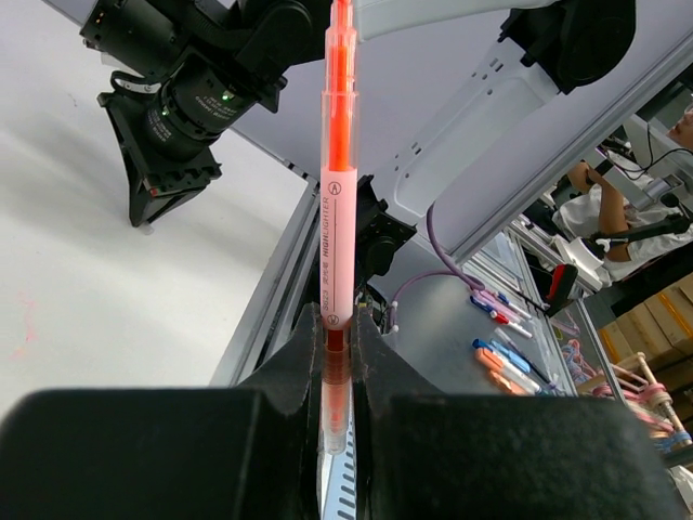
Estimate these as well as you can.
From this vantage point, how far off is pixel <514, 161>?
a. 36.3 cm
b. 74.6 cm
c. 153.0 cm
b. 74.6 cm
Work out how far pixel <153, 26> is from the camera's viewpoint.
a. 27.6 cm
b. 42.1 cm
a. 27.6 cm
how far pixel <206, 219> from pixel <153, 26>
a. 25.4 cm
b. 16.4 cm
a. 25.4 cm
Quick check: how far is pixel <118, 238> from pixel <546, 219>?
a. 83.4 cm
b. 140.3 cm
b. 140.3 cm
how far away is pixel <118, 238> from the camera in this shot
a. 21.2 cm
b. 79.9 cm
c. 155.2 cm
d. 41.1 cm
d. 41.1 cm
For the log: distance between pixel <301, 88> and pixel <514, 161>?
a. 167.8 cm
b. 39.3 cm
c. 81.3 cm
b. 39.3 cm
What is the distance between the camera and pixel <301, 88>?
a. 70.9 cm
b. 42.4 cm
a. 70.9 cm
